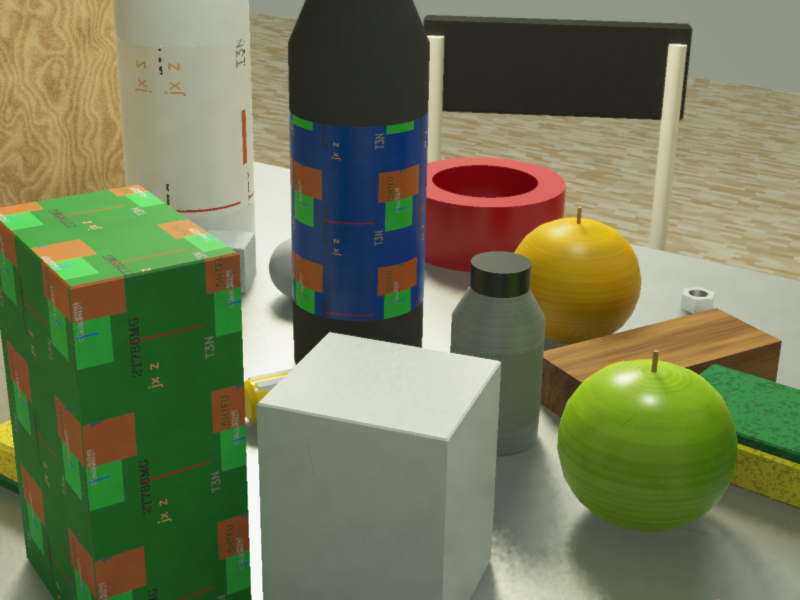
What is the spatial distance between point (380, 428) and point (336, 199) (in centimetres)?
23.0

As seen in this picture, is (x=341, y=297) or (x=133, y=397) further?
(x=341, y=297)

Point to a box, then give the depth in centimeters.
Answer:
[378, 473], 48.7 centimeters

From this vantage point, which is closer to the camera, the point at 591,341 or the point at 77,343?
the point at 77,343

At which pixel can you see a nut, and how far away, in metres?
(697, 300), 0.823 metres

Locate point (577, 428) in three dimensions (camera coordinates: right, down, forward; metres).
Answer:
(0.079, 0.057, 0.574)

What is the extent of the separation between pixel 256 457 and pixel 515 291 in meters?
0.155

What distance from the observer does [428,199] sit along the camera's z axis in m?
0.883

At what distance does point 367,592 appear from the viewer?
0.510 meters

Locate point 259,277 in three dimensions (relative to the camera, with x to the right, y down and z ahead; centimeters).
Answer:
(-9.5, -1.5, 87.2)

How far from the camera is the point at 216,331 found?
1.542 feet

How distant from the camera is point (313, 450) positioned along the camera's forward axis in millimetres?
494

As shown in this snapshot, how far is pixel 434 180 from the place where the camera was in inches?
36.71

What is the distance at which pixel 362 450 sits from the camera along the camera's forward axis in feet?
1.593

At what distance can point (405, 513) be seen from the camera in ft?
1.606

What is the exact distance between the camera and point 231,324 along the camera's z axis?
0.472 meters

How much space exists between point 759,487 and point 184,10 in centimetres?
45.0

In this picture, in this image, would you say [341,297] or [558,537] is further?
[341,297]

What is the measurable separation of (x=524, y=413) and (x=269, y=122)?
13.333 ft
